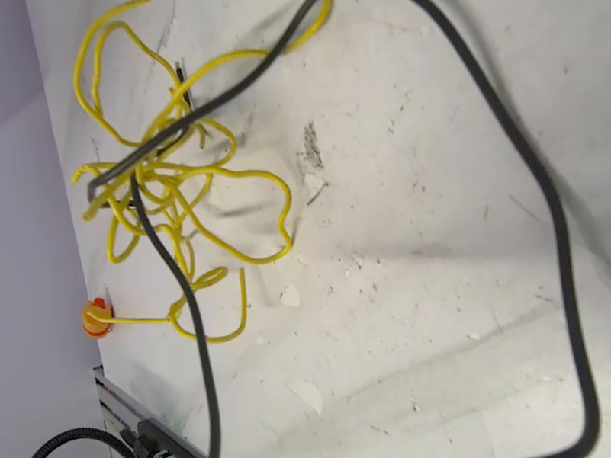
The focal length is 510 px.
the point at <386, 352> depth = 7.6 in
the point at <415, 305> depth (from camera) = 7.0 in
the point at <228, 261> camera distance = 11.7 in
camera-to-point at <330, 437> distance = 9.3 in
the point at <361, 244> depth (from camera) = 7.7 in
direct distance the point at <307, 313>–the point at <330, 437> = 2.2 in
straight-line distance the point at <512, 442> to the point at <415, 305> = 2.0 in
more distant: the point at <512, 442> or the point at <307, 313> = the point at <307, 313>
